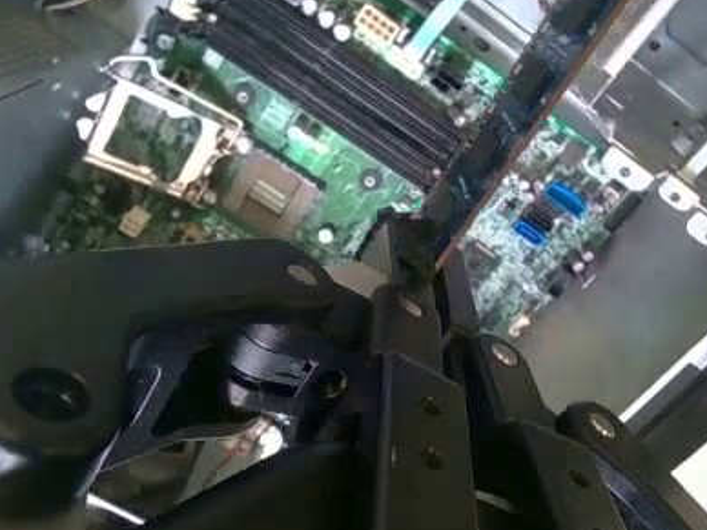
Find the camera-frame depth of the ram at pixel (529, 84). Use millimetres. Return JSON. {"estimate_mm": 143}
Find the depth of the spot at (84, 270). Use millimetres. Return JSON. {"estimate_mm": 89}
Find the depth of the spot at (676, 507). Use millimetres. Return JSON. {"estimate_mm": 99}
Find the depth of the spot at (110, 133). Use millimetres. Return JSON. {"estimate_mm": 371}
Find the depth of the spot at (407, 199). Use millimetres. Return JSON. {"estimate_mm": 376}
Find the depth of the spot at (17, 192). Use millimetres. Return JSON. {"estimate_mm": 333}
